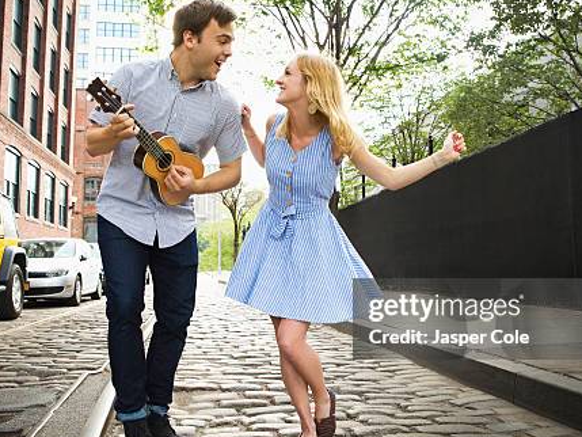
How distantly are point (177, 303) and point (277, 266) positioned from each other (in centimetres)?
53

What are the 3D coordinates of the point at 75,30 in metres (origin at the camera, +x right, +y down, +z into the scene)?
(-11.88, -10.34, 36.03)

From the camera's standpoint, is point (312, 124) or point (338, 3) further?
point (338, 3)

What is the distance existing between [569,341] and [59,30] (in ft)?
106

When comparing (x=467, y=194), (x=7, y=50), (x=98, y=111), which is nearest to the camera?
(x=98, y=111)

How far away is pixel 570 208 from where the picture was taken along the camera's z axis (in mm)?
7752

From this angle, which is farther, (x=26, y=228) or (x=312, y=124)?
(x=26, y=228)

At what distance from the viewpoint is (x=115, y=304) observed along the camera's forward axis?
300 cm

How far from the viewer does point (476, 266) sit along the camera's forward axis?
990 cm

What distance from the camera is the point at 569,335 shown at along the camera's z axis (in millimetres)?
5905

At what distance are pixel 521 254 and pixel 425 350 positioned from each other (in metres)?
3.41

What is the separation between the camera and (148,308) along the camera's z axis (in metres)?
13.1

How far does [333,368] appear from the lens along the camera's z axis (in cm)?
577

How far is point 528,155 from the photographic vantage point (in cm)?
858

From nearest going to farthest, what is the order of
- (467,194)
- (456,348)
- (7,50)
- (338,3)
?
(456,348) < (467,194) < (338,3) < (7,50)

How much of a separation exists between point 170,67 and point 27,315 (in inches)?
361

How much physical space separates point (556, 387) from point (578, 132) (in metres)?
4.49

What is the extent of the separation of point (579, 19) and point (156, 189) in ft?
61.6

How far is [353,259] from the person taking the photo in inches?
129

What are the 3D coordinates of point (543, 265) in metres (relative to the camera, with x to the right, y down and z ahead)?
(3.19, 0.59, 8.36)

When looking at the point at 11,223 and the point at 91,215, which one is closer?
the point at 11,223

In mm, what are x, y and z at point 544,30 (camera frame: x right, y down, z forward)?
(7524, -5573, 19692)

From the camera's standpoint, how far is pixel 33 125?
2946cm
